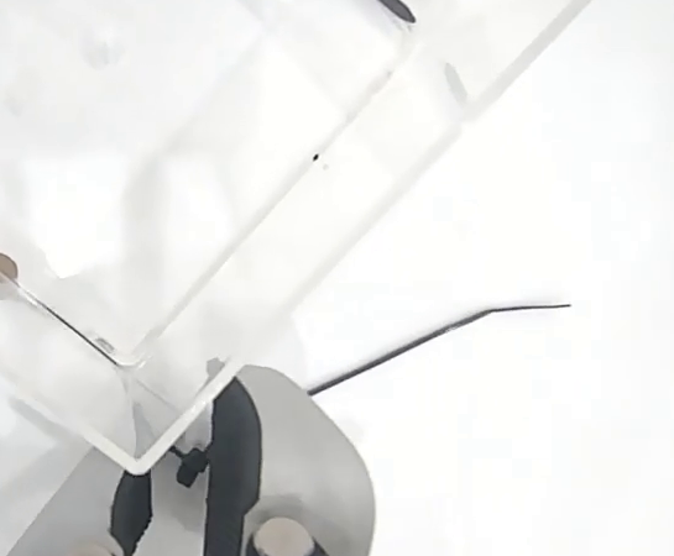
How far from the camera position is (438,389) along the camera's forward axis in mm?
151

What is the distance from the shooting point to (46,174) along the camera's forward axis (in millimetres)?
108

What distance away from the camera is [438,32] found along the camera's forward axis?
5.22 inches

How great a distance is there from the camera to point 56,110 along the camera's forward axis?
0.351 feet

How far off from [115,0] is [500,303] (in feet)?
0.349

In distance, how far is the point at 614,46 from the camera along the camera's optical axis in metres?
0.149

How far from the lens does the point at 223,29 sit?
11.6 centimetres

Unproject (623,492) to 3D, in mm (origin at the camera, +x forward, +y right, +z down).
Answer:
(180, 81, 62)

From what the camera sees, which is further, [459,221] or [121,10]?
[459,221]

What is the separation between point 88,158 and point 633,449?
6.39 inches

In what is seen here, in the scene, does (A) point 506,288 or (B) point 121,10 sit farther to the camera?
(A) point 506,288

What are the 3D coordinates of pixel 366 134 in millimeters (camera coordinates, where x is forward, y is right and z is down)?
(131, 5, -29)

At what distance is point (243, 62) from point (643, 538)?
6.92 inches

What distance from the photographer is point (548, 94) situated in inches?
5.72

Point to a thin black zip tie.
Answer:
(438,331)

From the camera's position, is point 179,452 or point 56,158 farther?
point 179,452

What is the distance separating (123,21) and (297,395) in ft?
0.249

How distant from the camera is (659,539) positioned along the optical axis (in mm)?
189
